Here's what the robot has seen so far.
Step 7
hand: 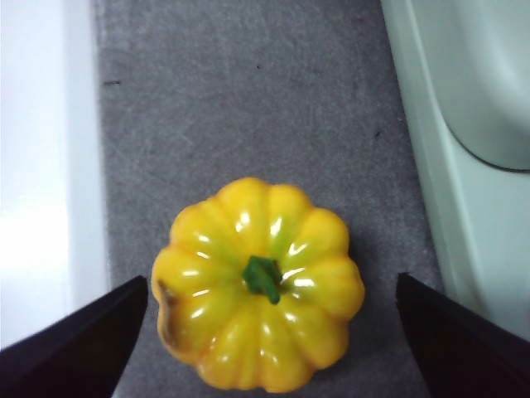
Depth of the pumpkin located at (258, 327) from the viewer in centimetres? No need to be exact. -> Approximately 11 cm.
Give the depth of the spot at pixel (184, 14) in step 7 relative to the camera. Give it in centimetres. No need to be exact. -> Approximately 21 cm.
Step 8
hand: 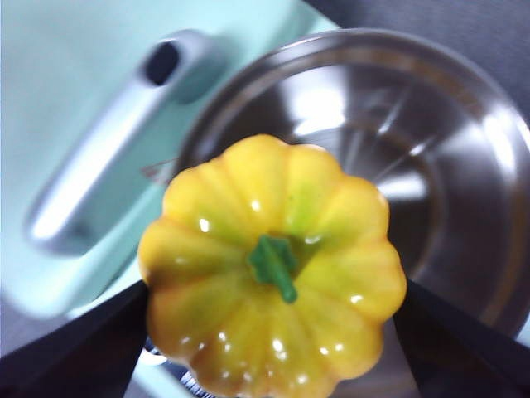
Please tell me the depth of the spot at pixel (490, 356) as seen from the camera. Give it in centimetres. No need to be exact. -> Approximately 7 cm.
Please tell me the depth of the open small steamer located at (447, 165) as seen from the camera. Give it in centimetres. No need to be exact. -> Approximately 18 cm.
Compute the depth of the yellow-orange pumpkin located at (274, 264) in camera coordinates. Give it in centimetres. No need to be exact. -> Approximately 8 cm.
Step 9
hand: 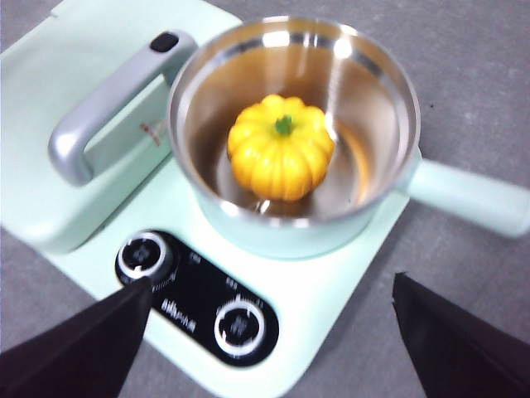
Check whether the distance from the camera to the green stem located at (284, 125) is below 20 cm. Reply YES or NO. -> NO.
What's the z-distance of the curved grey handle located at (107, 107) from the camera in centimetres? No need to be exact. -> Approximately 25 cm.
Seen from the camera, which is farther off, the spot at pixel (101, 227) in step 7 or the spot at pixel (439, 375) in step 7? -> The spot at pixel (101, 227) in step 7.
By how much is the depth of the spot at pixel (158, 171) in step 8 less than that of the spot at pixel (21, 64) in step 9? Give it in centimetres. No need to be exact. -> 10 cm.
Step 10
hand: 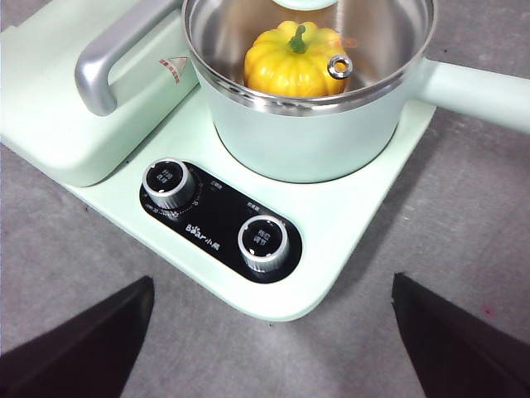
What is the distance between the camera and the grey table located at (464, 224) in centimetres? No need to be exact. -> Approximately 32 cm.
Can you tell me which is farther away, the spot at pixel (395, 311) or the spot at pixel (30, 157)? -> The spot at pixel (30, 157).
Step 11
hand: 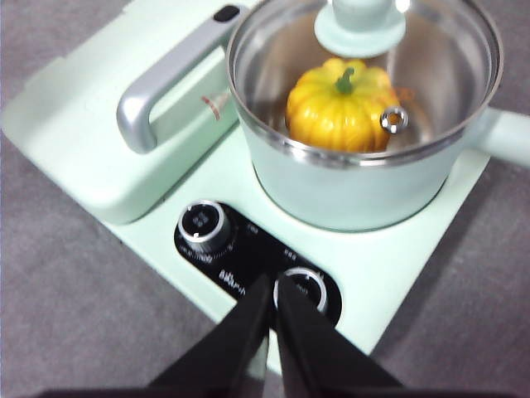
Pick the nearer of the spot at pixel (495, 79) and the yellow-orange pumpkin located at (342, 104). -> The spot at pixel (495, 79).
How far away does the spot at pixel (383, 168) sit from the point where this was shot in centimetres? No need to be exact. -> Approximately 20 cm.
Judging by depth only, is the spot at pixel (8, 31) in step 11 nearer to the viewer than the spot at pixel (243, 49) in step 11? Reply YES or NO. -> NO.
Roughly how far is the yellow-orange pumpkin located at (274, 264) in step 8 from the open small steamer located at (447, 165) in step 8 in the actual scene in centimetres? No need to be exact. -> Approximately 13 cm.
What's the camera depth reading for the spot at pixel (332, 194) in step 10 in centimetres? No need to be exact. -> Approximately 28 cm.
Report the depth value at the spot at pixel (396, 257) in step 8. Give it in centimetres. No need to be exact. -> Approximately 10 cm.
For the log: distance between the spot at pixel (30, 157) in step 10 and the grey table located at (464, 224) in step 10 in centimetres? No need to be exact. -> Approximately 35 cm.
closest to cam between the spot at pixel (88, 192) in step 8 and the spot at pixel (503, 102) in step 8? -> The spot at pixel (503, 102) in step 8.
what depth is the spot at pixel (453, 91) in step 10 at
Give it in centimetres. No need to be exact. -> Approximately 24 cm.
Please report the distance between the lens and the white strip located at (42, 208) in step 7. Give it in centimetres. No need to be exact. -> Approximately 19 cm.
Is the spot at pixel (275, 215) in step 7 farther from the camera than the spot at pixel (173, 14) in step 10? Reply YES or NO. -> NO.
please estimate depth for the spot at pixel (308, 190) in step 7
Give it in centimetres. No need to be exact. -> Approximately 19 cm.
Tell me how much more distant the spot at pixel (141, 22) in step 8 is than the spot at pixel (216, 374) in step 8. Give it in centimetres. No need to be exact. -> Approximately 13 cm.
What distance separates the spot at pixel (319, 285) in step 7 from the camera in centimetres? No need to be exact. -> Approximately 12 cm.
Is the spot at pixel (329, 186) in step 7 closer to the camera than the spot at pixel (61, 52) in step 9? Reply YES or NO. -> YES.
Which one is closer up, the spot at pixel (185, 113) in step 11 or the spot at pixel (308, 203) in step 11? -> The spot at pixel (308, 203) in step 11.
